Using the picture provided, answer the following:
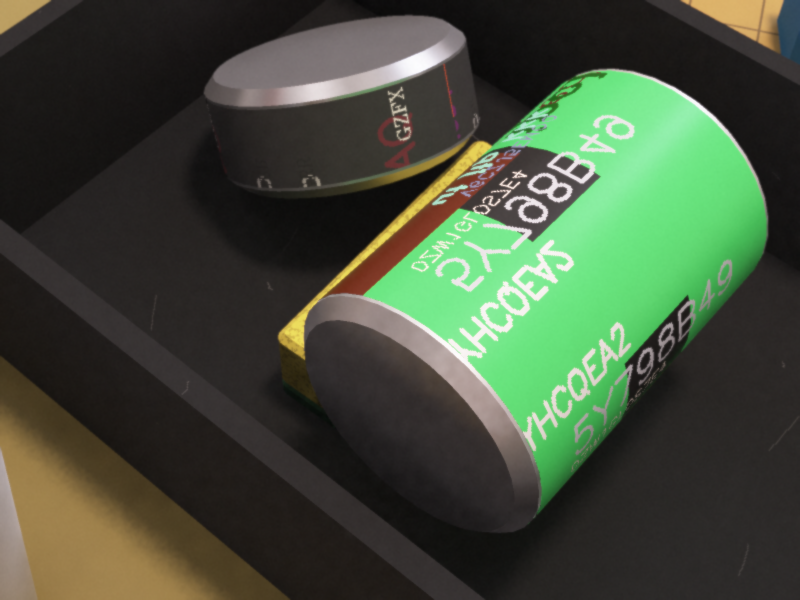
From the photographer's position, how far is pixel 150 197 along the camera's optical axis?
0.45 m

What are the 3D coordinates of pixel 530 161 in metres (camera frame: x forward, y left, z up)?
(0.330, -0.032, 0.034)

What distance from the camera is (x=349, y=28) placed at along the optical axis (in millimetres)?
450

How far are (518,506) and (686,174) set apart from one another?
0.09m

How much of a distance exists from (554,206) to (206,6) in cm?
18.8

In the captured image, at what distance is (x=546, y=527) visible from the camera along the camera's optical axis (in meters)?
0.39

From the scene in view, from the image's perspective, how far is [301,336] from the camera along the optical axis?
0.39 m

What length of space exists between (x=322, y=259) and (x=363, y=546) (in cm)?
15.3

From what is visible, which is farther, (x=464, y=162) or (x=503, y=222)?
(x=464, y=162)

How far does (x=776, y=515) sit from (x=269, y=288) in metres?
0.17

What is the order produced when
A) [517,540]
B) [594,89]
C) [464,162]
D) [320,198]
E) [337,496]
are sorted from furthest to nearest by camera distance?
[320,198], [464,162], [517,540], [594,89], [337,496]

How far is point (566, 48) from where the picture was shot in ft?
1.47

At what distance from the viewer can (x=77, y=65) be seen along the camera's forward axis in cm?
41.9

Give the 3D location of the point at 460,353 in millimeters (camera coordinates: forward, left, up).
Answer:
(293, -13, -12)

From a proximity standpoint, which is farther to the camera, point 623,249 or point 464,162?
point 464,162

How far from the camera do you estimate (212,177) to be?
1.507ft

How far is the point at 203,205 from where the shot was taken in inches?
17.80

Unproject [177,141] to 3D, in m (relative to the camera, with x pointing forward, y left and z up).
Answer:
(0.469, 0.078, 0.056)

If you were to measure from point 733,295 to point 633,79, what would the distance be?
0.375ft

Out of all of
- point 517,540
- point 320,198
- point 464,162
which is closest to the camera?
point 517,540

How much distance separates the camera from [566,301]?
0.31 m

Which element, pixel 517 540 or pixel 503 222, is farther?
pixel 517 540

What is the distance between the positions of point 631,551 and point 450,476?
8.5 centimetres
